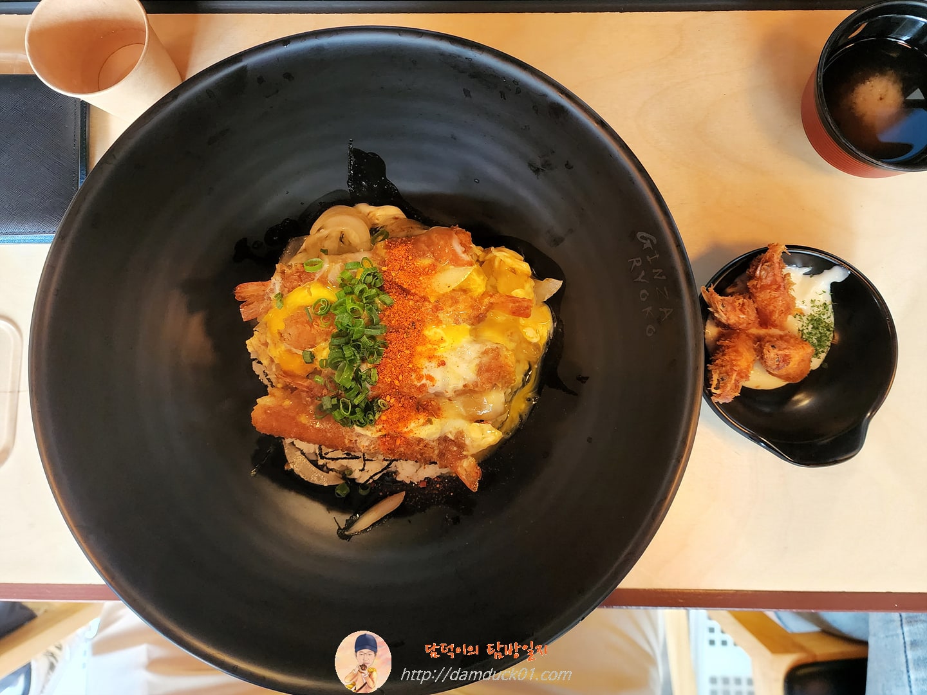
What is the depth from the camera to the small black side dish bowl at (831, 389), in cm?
39.2
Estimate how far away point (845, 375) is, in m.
0.368
